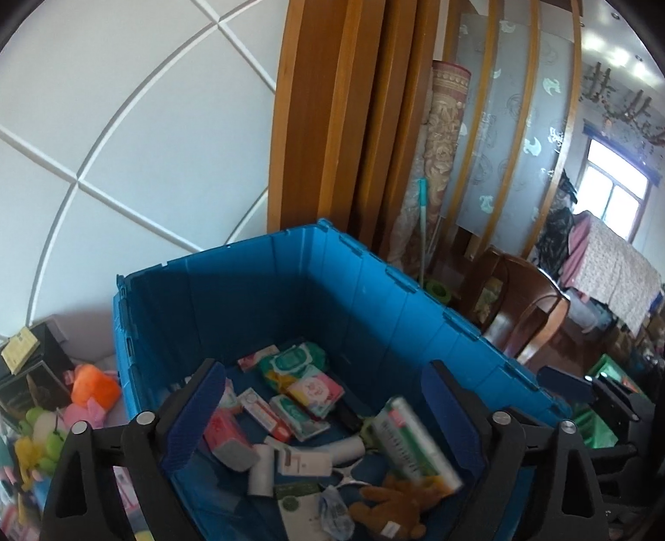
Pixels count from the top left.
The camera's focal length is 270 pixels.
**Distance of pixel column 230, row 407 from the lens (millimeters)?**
439 mm.

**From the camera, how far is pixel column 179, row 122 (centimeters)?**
Somewhere near 42.3 cm.

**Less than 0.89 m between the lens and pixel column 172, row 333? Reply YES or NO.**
YES

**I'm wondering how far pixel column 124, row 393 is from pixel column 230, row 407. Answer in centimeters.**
Straight line: 27.8 cm.

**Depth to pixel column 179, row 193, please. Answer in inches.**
Maybe 20.0 in.

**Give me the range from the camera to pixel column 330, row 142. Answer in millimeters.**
Close to 587 mm.

